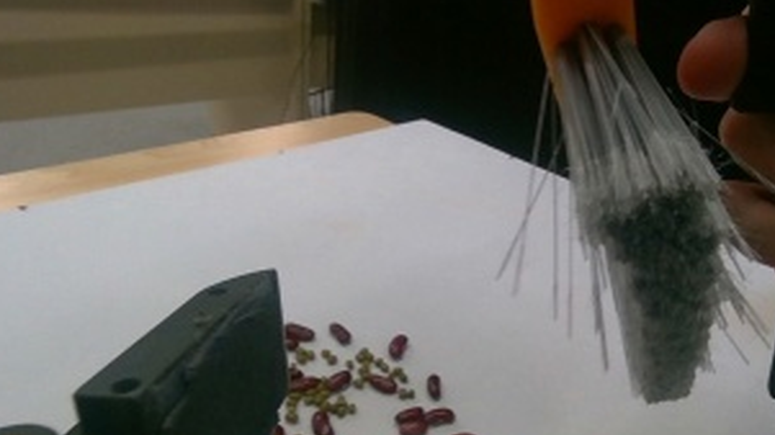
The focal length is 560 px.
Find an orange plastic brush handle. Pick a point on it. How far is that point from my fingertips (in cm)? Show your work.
Where the fingertips would meet: pixel (521, 298), depth ≈ 11.2 cm
Orange plastic brush handle: pixel (578, 9), depth ≈ 11.7 cm
Ahead = object depth − fingertip depth = 11.7 − 11.2 = 0.5 cm
Right of the fingertips ≈ 1.3 cm
Down from the fingertips ≈ -6.1 cm
Straight-line distance = √(ahead² + right² + down²) = √(0.5² + 1.3² + (-6.1)²) = 6.3 cm
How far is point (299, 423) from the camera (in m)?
0.252
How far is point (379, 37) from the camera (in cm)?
126.8
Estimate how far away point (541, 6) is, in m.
0.119
